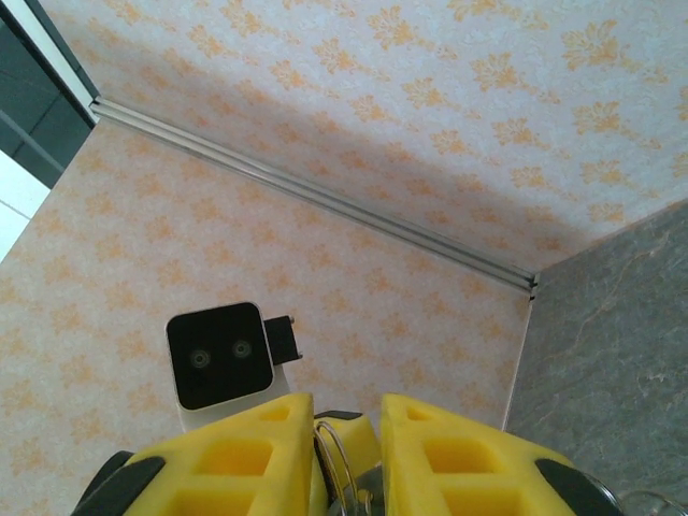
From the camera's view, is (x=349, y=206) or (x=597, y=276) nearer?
(x=597, y=276)

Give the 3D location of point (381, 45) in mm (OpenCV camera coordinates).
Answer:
(38, -241, 483)

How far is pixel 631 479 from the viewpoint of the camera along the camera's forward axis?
0.429m

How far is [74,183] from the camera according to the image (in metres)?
0.814

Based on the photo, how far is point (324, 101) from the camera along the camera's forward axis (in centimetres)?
61.1

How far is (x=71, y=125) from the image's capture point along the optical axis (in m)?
2.908

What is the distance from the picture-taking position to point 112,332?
746 millimetres

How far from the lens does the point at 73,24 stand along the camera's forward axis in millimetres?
661

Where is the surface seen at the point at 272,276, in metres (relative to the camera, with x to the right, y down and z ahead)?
(-0.147, 0.043, 0.815)

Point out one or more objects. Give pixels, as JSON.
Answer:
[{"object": "ring wire", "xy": [331, 443]}]

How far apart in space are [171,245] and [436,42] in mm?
600

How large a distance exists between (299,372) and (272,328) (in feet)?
1.954

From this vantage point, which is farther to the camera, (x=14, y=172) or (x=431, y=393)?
(x=14, y=172)

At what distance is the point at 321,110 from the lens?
0.632 meters

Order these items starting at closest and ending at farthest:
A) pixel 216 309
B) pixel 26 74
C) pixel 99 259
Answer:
pixel 216 309 → pixel 99 259 → pixel 26 74

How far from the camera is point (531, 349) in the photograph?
71.6cm

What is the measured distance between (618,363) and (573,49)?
1.198ft

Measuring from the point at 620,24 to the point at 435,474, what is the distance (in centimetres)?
44.5
